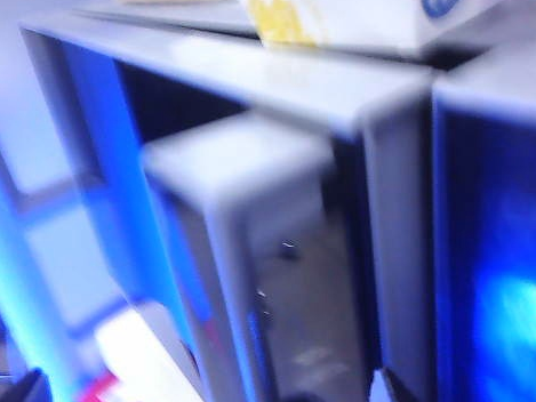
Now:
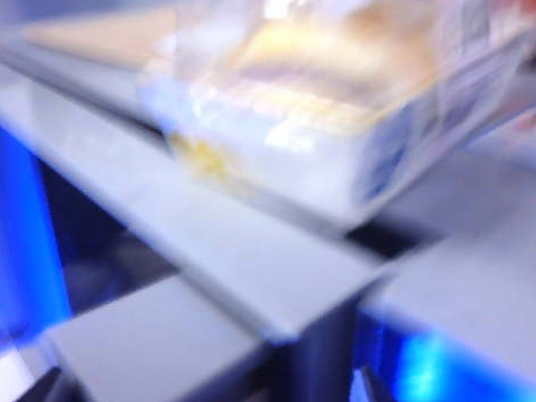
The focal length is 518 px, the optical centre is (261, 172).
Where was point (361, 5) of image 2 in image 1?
out of view
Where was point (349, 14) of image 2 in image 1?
out of view
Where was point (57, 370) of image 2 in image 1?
on the gripper
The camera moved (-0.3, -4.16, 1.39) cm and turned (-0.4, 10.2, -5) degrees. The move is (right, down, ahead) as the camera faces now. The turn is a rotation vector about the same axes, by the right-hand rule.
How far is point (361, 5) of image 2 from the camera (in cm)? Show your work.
In image 1: out of view, so can't triangulate
Depth ≈ 14.0 cm
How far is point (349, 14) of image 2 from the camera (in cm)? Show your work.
In image 1: out of view, so can't triangulate
Depth ≈ 14.1 cm
